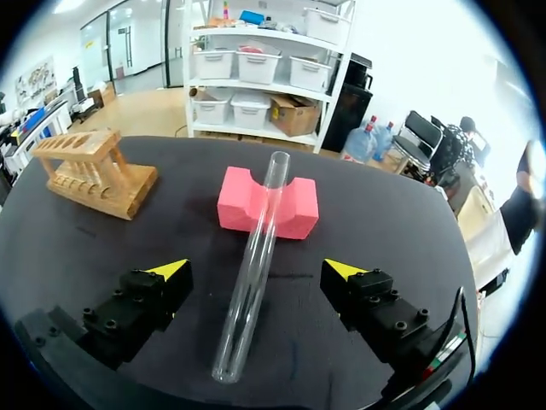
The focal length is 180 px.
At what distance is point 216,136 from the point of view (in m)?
1.529

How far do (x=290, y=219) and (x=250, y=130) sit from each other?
1.400m

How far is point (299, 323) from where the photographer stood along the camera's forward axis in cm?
11.4

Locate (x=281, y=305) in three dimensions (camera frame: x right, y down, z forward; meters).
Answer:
(0.015, 0.083, 0.123)

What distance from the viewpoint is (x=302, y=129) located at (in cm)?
142.1

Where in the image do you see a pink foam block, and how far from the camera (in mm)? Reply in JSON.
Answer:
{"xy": [235, 201], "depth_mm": 137}

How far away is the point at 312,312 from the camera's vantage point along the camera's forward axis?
0.121 metres

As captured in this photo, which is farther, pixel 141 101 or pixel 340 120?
pixel 141 101

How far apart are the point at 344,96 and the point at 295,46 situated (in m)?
0.640

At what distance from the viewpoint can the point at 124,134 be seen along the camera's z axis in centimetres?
155.7

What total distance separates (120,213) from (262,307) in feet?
0.527

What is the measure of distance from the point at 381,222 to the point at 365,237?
0.042m

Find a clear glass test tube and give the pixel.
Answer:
(253, 266)

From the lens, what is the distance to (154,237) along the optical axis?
0.473 ft

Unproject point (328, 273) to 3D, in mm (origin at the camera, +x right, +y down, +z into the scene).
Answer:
(38, 43, 92)

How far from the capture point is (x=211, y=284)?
128 millimetres

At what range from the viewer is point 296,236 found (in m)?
0.159

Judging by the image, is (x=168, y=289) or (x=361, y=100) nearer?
(x=168, y=289)
